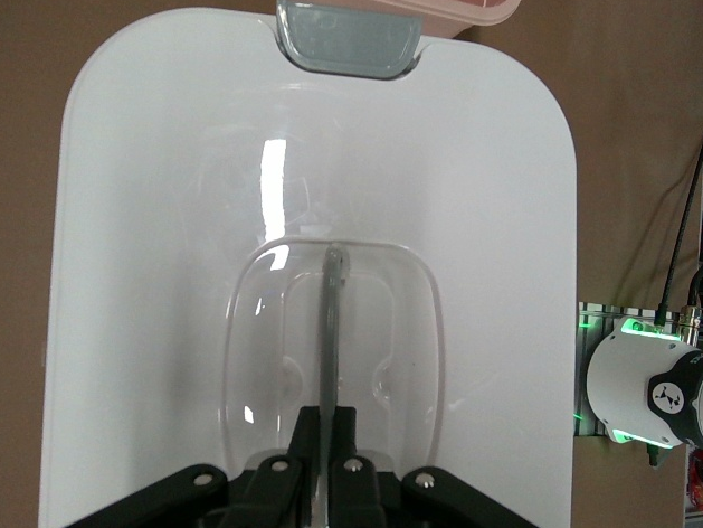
Prompt: Estimate depth: the point at (78, 110). Report lengths in metres. Leave out the unit.
Response: 0.171

Prompt: Estimate depth: the handle bar located at (333, 322). Report lengths in metres. Leave out the unit.
Response: 0.173

Prompt: Estimate depth: the point at (19, 211). Report lengths in metres. Leave out the unit.
Response: 0.399

